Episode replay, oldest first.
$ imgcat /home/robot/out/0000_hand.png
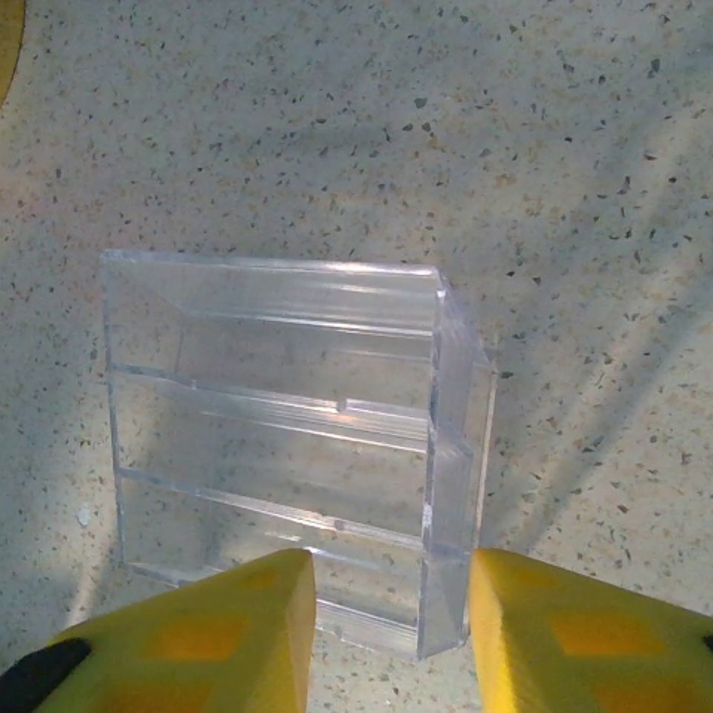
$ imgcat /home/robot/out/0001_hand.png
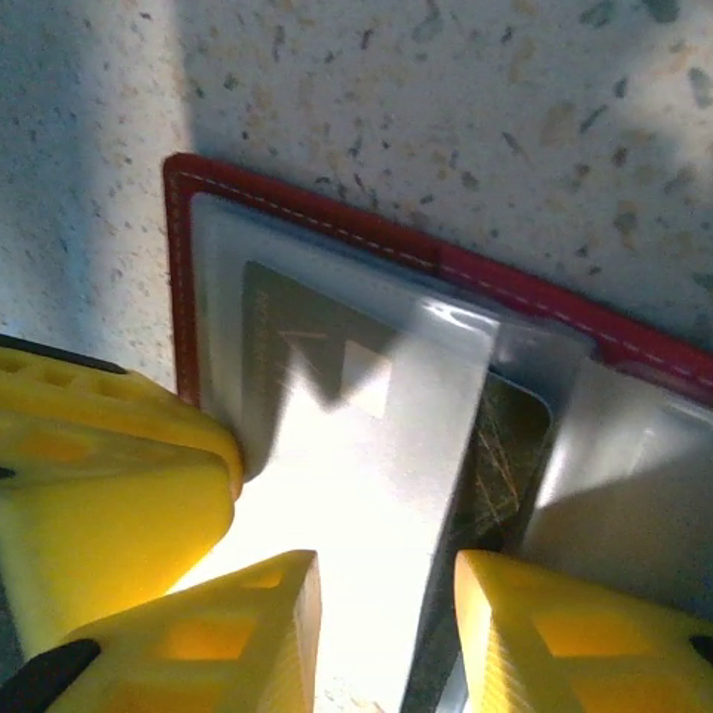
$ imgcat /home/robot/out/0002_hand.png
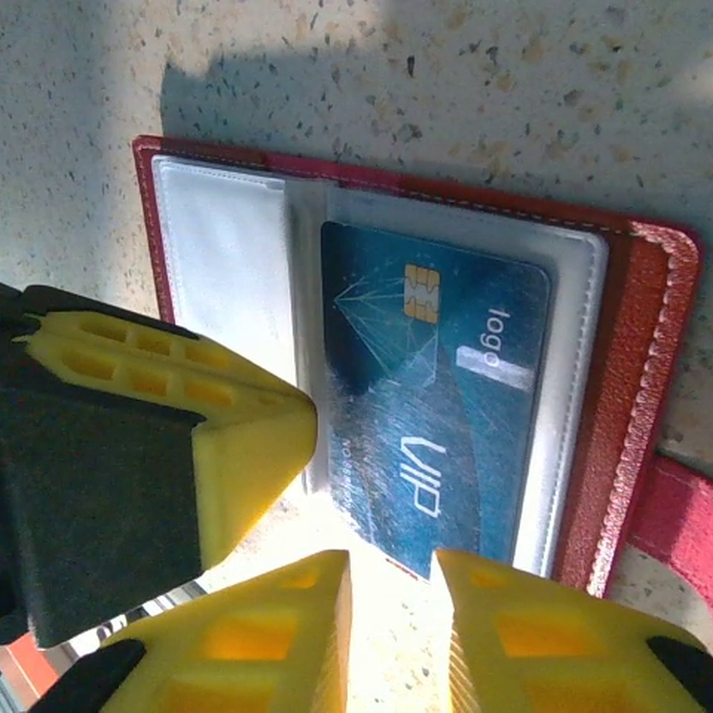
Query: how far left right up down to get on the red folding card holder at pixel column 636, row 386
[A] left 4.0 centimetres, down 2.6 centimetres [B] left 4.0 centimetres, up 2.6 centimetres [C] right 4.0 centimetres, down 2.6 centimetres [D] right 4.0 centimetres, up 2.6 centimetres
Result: D
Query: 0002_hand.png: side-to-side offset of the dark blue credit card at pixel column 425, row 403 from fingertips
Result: Right 0.8 centimetres
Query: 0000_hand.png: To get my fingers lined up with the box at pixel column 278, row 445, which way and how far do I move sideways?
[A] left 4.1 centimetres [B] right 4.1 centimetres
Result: A
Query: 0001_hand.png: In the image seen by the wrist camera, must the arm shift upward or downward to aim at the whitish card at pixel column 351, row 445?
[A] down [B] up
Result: B
